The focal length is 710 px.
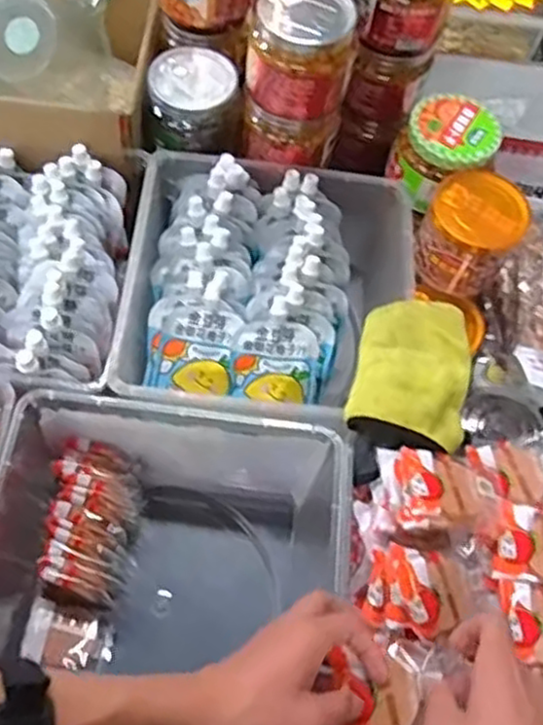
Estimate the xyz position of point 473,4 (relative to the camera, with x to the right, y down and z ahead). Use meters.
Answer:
(0.243, -0.432, 0.847)

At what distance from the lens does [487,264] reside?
2.423 feet

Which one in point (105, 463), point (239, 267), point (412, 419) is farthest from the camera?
point (239, 267)

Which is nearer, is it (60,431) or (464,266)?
(60,431)

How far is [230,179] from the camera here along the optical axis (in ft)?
2.473

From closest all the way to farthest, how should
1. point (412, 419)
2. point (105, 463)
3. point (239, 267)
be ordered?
point (412, 419), point (105, 463), point (239, 267)

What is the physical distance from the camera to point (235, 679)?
0.445 meters

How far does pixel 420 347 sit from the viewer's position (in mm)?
678

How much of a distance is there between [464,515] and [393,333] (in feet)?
0.630

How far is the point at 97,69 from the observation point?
0.869 meters

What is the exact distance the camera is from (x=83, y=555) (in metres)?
0.664

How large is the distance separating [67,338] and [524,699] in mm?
487

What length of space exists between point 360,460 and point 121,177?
409 millimetres

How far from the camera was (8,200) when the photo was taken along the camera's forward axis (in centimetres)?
77.6

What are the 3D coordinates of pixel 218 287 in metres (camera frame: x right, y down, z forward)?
(-0.057, -0.081, 0.764)

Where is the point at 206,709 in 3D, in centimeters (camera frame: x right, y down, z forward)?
(-3.8, 20.0, 42.3)

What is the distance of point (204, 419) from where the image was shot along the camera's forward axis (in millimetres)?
664

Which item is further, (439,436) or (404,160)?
(404,160)

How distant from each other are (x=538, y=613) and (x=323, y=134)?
1.681 ft

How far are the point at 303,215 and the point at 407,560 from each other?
15.01 inches

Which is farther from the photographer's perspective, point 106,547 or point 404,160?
point 404,160

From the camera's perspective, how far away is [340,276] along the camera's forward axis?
787 millimetres

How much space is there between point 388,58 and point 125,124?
31.8 cm
